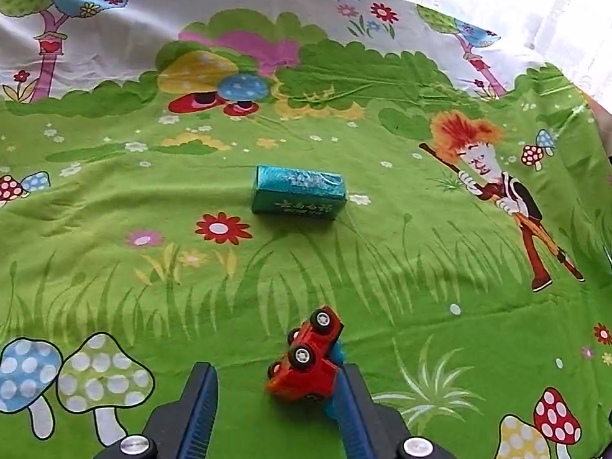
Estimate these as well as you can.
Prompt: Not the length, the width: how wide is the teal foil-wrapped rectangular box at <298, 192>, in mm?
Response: 35 millimeters

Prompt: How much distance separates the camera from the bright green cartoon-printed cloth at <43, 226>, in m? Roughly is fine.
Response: 0.26 meters

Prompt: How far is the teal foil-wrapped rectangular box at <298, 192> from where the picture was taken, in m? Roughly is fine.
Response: 0.28 meters

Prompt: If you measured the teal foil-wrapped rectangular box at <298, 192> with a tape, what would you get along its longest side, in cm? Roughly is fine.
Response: 7 centimeters

